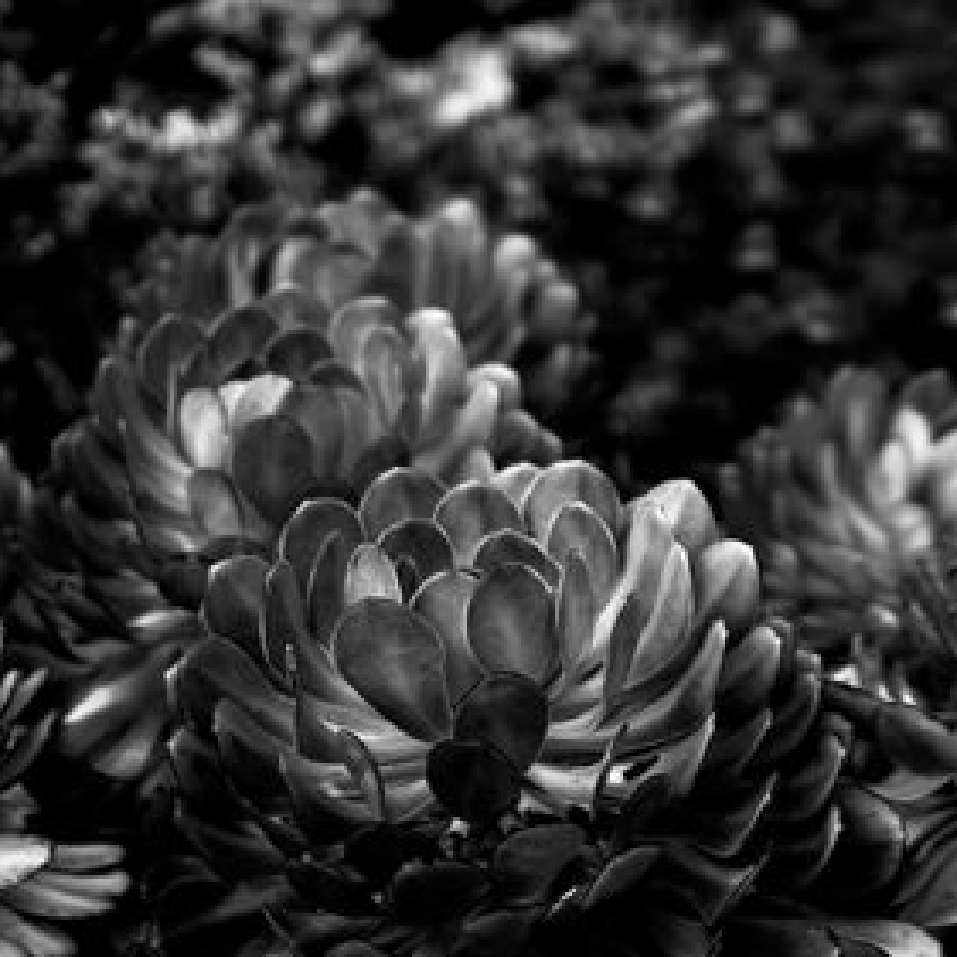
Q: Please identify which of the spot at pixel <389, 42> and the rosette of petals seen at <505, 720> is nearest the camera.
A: the rosette of petals seen at <505, 720>
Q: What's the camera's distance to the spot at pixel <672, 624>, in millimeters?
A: 720 millimeters
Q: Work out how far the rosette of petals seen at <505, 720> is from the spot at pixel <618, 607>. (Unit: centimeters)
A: 5.2 centimeters
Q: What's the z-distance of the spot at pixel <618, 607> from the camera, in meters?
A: 0.733 meters
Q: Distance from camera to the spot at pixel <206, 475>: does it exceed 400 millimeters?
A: yep
